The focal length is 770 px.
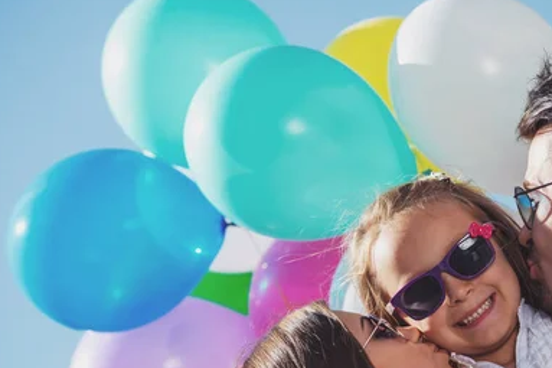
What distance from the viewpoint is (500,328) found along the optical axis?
5.82 feet

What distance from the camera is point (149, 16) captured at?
299 cm

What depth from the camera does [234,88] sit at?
8.07 feet

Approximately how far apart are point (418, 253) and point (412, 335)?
0.20m

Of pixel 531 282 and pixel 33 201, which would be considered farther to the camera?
pixel 33 201

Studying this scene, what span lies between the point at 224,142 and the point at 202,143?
11cm

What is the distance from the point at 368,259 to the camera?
1961 mm

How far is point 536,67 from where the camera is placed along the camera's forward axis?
2.47 metres

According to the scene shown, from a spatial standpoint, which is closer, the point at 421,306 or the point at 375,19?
the point at 421,306

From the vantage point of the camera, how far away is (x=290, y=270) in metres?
3.04

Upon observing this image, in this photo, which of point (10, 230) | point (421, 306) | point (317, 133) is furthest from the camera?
point (10, 230)

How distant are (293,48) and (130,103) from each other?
77 cm

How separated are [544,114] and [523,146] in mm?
610

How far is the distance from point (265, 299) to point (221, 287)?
0.74 metres

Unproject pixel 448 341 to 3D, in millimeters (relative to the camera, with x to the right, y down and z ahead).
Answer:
(413, 375, 1799)

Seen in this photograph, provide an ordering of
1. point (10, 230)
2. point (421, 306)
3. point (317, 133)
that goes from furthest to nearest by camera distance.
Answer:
point (10, 230)
point (317, 133)
point (421, 306)

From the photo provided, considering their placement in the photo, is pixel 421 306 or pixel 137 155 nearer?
pixel 421 306

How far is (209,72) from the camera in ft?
9.89

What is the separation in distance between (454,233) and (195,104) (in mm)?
1110

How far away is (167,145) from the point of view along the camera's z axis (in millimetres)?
3099

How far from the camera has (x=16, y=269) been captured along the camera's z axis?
2808 millimetres

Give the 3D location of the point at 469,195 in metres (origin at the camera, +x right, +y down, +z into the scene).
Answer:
(0.52, 0.03, 2.03)

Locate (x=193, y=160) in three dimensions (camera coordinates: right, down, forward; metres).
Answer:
(-0.27, -0.08, 2.60)
